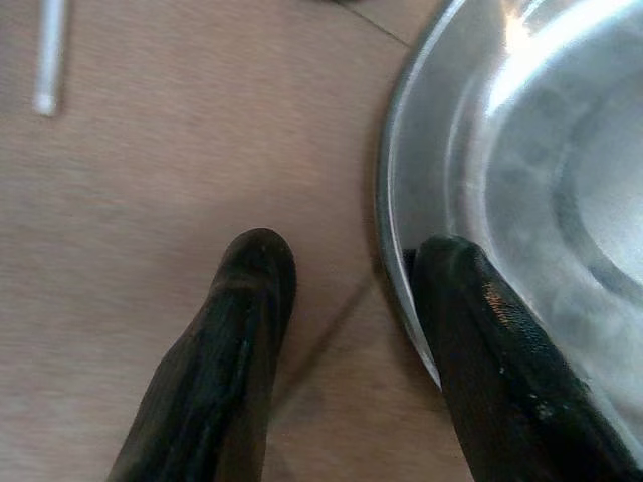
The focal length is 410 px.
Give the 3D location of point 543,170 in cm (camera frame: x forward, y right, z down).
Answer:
(11.6, 6.2, -2.0)

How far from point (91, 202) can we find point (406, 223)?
86 millimetres

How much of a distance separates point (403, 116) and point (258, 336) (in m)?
0.078

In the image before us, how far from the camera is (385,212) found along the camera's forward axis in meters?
0.113

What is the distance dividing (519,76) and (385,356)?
0.300 ft

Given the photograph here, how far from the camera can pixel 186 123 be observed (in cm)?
12.4

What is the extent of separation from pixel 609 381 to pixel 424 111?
3.33 inches

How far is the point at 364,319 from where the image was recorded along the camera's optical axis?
0.106 metres

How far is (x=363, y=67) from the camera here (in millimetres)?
129

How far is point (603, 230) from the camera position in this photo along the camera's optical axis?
11.0 centimetres

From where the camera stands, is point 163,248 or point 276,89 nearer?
point 163,248

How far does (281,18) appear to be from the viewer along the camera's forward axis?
142mm

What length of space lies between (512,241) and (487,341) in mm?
56

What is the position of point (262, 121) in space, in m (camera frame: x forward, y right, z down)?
(0.128, -0.020, -0.037)

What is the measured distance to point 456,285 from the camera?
76 mm

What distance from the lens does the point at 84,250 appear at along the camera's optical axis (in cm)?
10.3

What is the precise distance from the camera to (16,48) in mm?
121

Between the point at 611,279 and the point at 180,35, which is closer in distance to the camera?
the point at 611,279

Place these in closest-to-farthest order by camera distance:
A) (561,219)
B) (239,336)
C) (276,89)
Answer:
(239,336)
(561,219)
(276,89)

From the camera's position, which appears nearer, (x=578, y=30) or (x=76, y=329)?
(x=76, y=329)

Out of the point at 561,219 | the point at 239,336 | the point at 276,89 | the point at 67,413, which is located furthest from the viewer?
the point at 276,89

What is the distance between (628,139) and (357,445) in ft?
0.374

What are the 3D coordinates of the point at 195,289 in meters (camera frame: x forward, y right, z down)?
(0.103, -0.033, 0.013)
